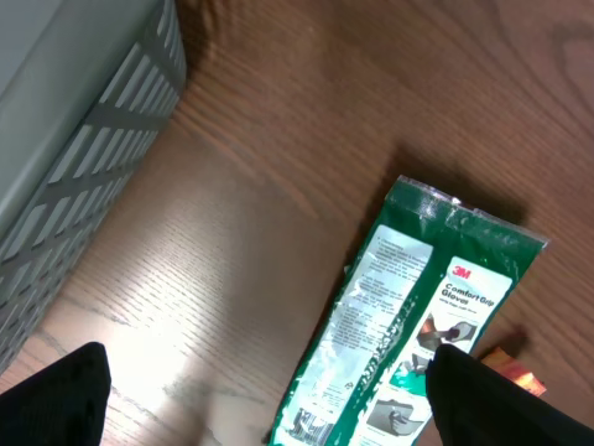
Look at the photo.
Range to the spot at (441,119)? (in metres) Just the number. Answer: 0.37
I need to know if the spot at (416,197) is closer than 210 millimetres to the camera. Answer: no
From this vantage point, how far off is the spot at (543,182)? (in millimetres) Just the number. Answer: 390
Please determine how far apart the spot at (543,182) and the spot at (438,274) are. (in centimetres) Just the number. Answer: 14
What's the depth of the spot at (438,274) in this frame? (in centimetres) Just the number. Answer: 35
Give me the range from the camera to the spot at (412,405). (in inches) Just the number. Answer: 15
